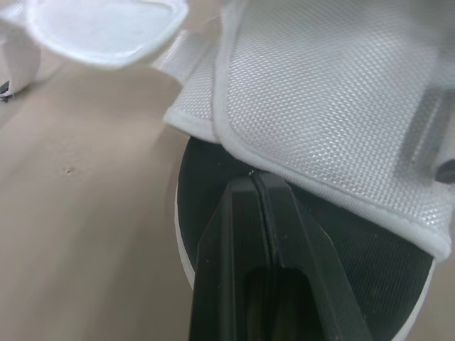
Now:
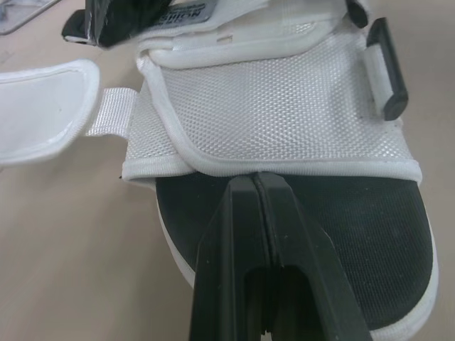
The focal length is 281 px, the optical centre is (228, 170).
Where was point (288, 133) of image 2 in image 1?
moved
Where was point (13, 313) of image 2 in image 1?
out of view
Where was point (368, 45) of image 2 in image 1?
moved
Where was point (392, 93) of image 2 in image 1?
moved
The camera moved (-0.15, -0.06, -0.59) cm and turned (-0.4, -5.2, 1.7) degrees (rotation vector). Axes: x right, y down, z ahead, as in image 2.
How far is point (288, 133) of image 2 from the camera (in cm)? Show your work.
Same point in image 1: it moved, so can't triangulate
Estimated depth ≈ 9.9 cm
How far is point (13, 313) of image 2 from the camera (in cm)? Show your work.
Same point in image 1: out of view, so can't triangulate
Estimated depth ≈ 13.0 cm
